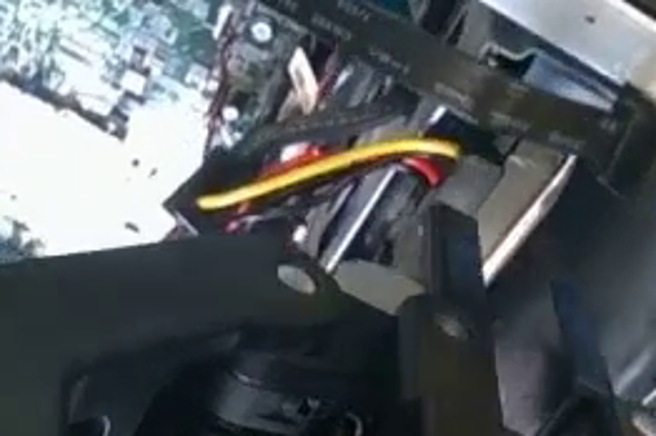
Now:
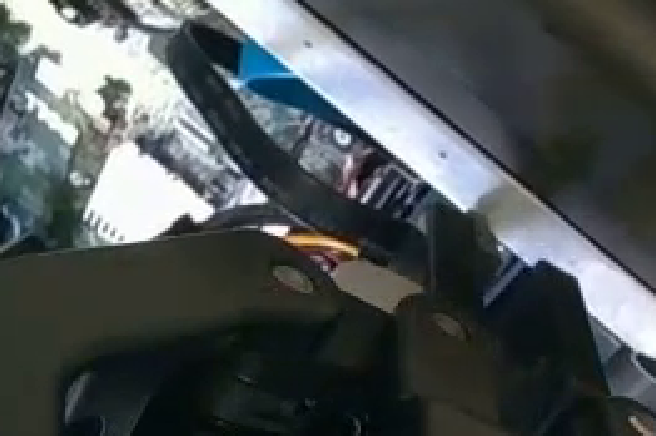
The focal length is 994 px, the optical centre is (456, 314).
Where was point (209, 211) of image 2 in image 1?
[113, 145]
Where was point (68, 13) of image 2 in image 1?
out of view
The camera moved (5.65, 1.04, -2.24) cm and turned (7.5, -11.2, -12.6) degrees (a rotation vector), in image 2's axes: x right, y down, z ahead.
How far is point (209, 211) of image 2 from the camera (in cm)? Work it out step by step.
Same point in image 1: (113, 145)
Lens distortion: small
With the camera's turn undone = (113, 145) rotated by (-7.5, 11.2, 12.6) degrees = (350, 235)
Shift in x = 350 − 209 = 141 px
Pixels from centre = 350 − 456 = -106 px
Depth = (focal length × move right − pixels from centre × move ahead) / shift = (994 × 5.65 − (-106) × (-2.24)) / 141 = (5616.1 − 237.44) / 141 = 5378.66 / 141 = 38.1 cm
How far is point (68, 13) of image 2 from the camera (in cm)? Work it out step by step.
Same point in image 1: out of view, so can't triangulate
Depth ≈ 36.2 cm
